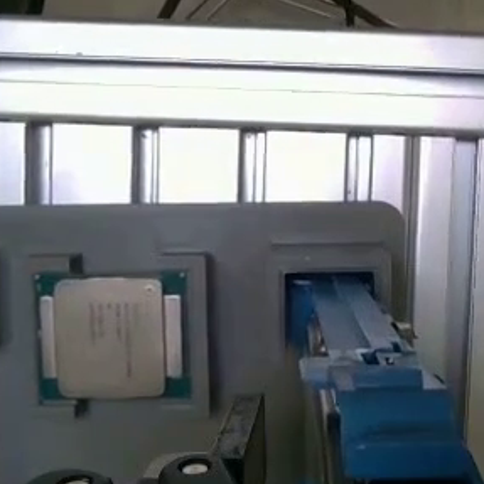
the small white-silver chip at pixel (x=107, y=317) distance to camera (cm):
22.9
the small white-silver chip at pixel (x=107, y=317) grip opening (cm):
3.8
